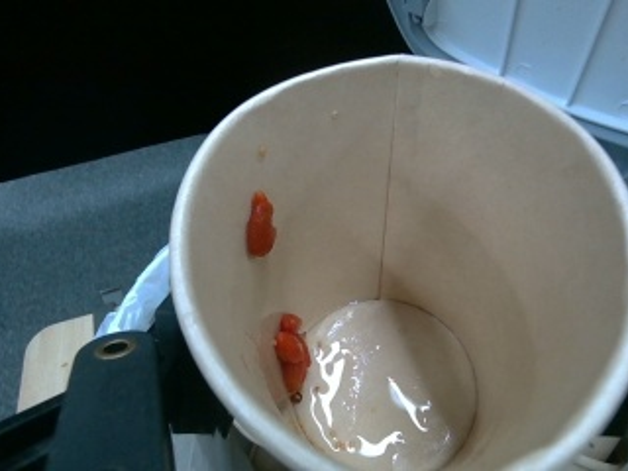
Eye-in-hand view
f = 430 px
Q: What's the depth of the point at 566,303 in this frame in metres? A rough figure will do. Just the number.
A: 0.08
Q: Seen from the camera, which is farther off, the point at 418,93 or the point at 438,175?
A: point at 438,175
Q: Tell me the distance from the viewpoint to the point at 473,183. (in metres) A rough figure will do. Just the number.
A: 0.12
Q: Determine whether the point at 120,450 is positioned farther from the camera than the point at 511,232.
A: no
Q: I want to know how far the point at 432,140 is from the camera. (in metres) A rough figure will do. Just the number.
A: 0.12
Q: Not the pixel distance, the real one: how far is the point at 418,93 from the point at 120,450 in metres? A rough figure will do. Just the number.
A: 0.10
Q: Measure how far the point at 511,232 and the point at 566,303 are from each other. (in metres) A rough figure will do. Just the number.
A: 0.03
